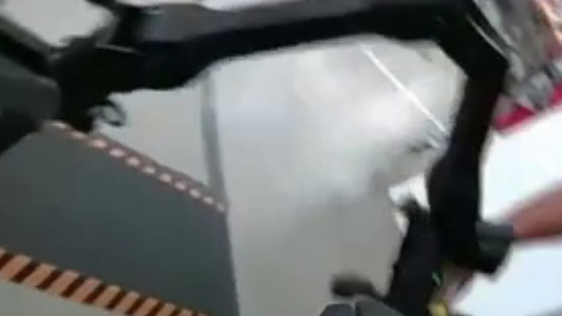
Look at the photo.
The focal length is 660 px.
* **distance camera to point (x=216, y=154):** 2.31 metres
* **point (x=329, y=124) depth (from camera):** 3.27 metres
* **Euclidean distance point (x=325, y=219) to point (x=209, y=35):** 2.22 metres
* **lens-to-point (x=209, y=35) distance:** 0.58 metres
